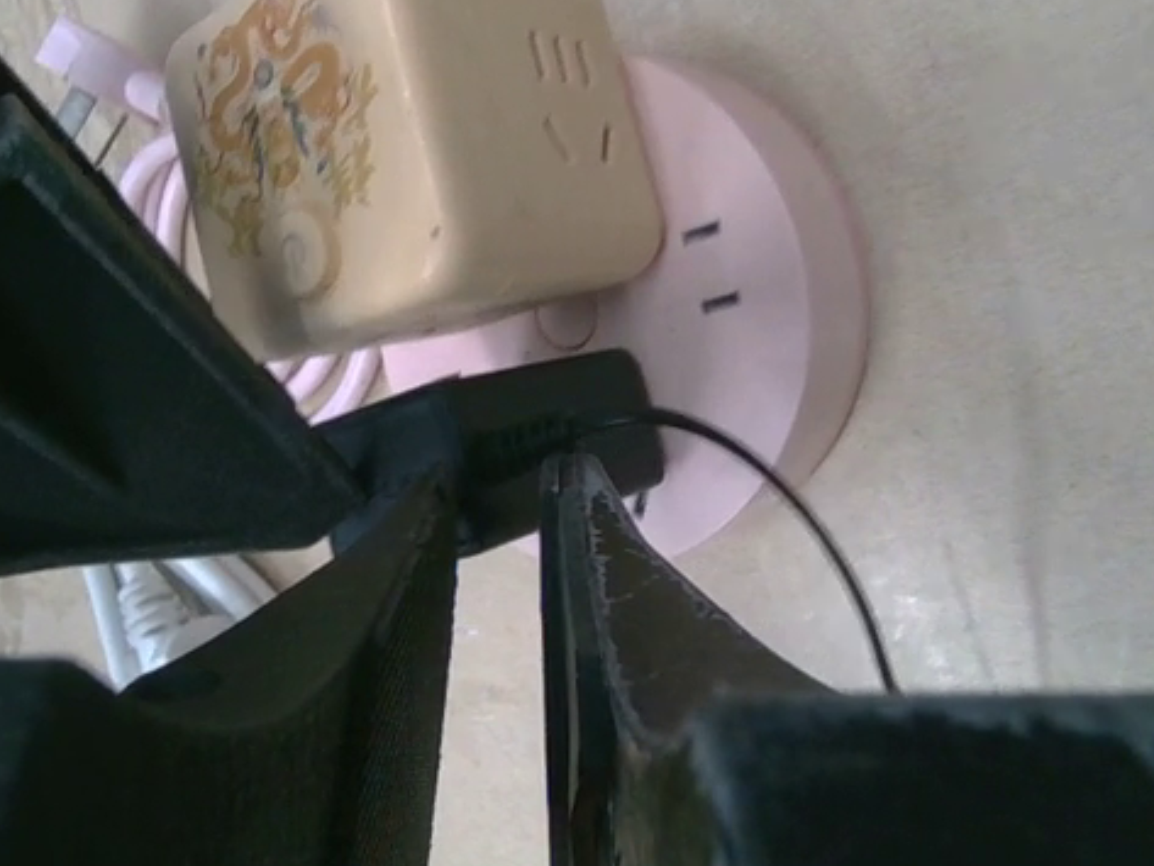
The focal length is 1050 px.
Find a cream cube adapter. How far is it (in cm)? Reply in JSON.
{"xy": [401, 115], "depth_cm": 14.2}
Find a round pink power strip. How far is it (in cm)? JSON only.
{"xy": [740, 320], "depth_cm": 17.8}
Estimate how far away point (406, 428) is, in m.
0.158
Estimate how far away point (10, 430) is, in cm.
12.7
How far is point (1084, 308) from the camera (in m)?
0.177
